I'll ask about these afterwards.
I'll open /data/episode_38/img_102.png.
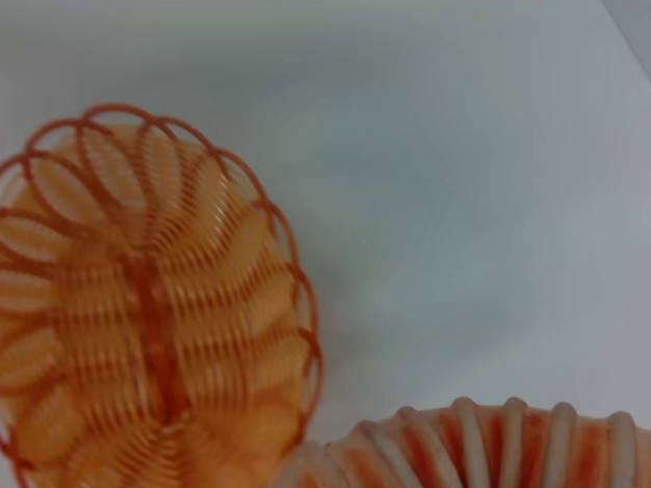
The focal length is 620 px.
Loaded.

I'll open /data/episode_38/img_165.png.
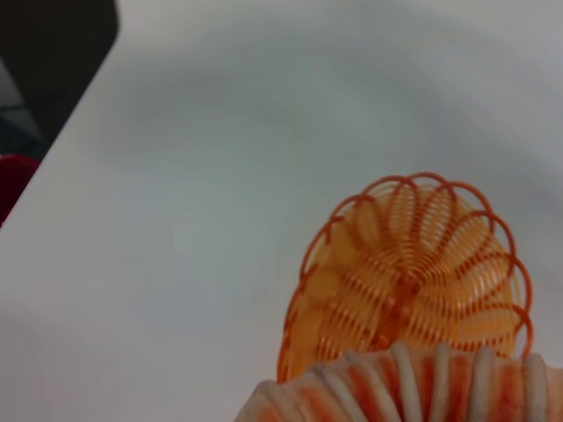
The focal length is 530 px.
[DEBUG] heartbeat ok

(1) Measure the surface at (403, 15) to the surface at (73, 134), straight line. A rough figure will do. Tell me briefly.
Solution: Around 27 cm.
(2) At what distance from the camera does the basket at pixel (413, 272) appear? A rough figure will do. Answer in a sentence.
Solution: That's 33 cm.
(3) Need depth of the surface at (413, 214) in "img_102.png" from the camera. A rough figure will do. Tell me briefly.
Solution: 32 cm from the camera.
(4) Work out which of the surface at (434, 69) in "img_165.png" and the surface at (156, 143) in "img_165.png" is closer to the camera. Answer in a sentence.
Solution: The surface at (156, 143) in "img_165.png" sits closer.
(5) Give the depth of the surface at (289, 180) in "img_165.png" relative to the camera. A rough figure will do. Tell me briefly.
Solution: Depth: 36 cm.
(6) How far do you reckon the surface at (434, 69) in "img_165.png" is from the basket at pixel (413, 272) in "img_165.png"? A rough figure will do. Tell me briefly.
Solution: ~17 cm
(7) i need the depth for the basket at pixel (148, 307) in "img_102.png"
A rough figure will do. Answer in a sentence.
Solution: The basket at pixel (148, 307) in "img_102.png" sits about 27 cm away.
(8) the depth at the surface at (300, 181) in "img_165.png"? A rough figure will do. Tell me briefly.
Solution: 36 cm or so.
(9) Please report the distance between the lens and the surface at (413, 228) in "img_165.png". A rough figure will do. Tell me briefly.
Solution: Approximately 34 cm.
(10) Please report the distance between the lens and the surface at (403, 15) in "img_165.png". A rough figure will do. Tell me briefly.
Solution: 43 cm.
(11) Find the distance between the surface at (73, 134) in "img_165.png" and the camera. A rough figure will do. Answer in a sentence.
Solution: It's roughly 35 cm from the lens.
